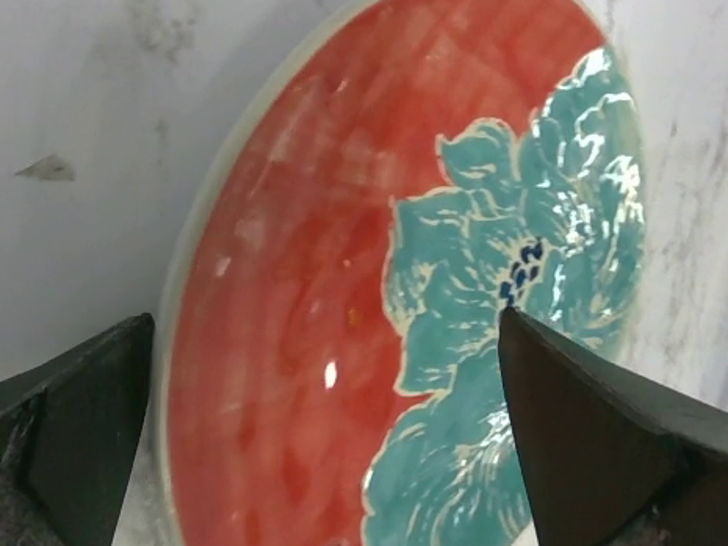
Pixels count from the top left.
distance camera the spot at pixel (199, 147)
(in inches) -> 5.8 in
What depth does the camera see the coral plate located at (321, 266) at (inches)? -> 6.6 in
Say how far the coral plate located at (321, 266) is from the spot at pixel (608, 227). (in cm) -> 14.0 cm
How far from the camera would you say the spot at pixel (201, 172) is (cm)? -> 15.0 cm
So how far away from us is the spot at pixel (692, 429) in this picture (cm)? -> 8.1 cm
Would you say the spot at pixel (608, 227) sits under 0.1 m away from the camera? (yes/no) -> No
